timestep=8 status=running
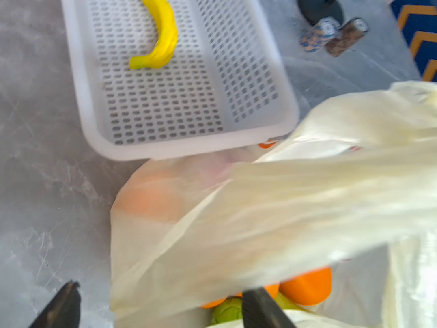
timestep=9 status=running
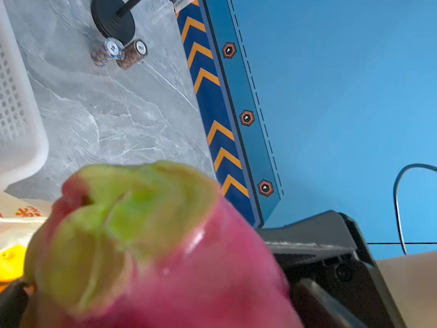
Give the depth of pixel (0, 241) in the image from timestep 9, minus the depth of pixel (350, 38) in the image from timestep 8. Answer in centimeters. -37.0 cm
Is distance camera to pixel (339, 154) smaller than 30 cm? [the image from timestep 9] no
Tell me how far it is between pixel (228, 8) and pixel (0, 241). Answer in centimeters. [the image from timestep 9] 79.6 cm
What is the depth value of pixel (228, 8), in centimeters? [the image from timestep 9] 79.4 cm
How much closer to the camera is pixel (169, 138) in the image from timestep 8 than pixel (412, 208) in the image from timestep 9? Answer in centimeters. 32.5 cm
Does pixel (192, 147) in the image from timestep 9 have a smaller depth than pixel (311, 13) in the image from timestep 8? no
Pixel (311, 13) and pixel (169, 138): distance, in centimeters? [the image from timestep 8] 43.9 cm
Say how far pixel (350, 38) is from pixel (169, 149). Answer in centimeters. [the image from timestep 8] 47.7 cm
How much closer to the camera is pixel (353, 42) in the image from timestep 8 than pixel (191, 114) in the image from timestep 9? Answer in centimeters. 18.8 cm
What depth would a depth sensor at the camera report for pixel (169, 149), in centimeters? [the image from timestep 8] 27.0 cm
